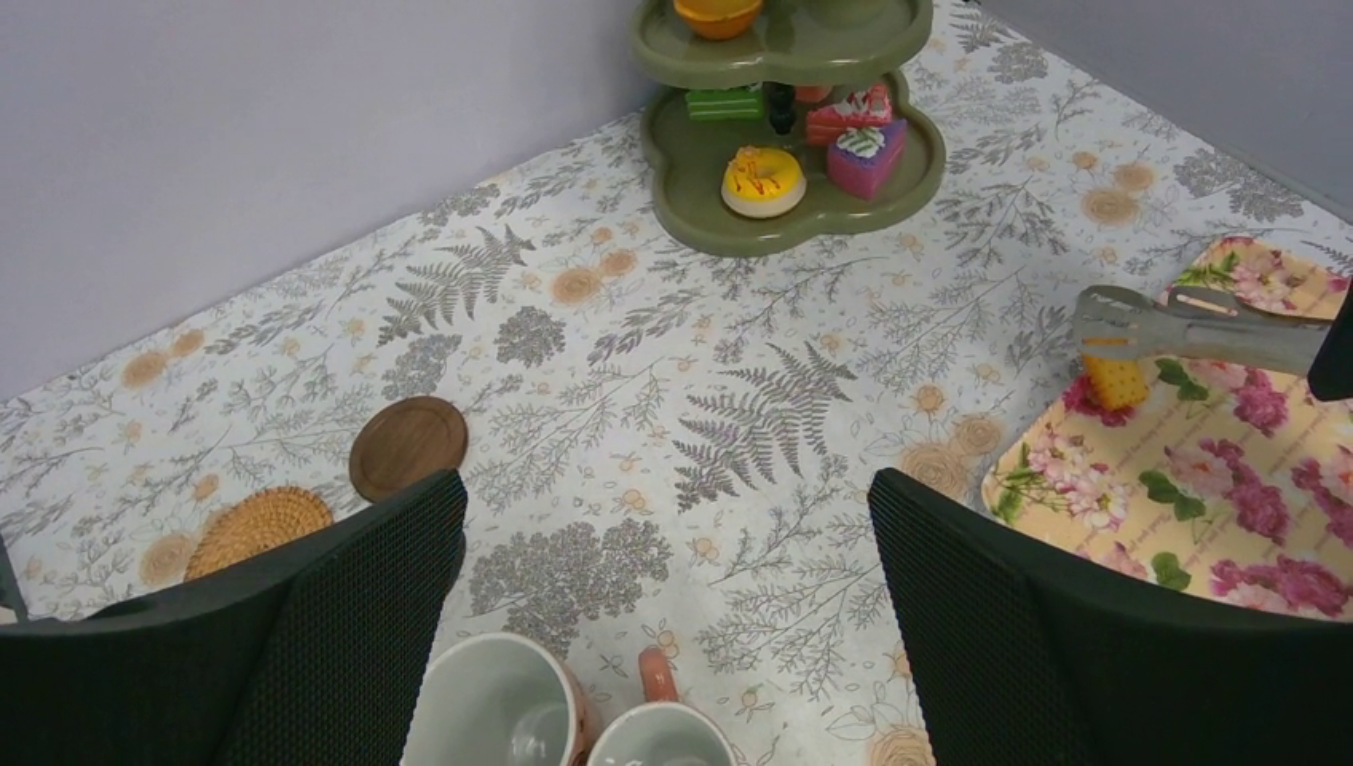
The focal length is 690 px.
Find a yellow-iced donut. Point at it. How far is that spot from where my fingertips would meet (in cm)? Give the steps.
Where the fingertips would meet: pixel (670, 477), depth: about 14.9 cm
Yellow-iced donut: pixel (763, 176), depth: about 56.3 cm
Ahead = object depth - fingertip depth = 56.3 - 14.9 = 41.4 cm
Right of the fingertips: about 7.1 cm
Down from the fingertips: about -19.5 cm
Distance = sqrt(ahead^2 + right^2 + down^2) = sqrt(41.4^2 + 7.1^2 + (-19.5)^2) = 46.3 cm
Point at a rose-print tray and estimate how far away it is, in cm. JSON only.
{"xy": [1191, 487], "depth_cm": 40.4}
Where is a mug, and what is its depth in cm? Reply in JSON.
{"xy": [504, 714], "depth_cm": 36.2}
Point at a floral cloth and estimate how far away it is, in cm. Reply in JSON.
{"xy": [693, 391], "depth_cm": 49.7}
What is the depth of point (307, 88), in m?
0.537
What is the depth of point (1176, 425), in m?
0.425
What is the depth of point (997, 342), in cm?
48.3
